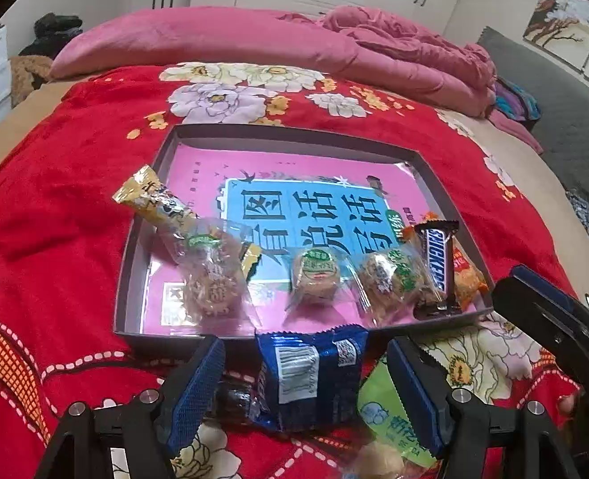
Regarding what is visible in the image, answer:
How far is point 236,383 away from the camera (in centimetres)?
14.5

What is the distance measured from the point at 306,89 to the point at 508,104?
1307 millimetres

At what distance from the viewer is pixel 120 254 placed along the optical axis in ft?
0.614

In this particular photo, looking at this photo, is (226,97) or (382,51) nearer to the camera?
(226,97)

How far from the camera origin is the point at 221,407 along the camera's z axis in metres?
0.127

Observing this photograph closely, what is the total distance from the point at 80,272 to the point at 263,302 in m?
0.154

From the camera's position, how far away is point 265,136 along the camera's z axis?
29.4cm

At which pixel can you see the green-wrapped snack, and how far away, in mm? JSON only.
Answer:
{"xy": [381, 413], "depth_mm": 137}

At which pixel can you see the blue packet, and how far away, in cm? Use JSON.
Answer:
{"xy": [310, 377], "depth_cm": 12.9}

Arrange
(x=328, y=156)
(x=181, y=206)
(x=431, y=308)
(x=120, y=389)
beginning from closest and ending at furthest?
(x=120, y=389) < (x=181, y=206) < (x=431, y=308) < (x=328, y=156)

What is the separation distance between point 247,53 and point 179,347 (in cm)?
57.9

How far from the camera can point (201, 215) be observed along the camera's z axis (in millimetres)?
227

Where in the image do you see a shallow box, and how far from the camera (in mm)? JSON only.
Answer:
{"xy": [136, 248], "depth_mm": 174}

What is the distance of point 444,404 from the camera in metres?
0.063

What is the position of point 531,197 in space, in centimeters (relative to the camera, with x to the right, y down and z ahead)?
(56.7, -12.2, 47.5)

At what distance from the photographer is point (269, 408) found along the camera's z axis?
13.1cm

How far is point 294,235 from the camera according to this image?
232mm

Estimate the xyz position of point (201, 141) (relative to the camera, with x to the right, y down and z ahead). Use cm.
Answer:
(-10.2, -10.9, 27.8)

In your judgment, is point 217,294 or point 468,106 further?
point 468,106

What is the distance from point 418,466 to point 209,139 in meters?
0.353

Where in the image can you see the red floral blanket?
(47,239)
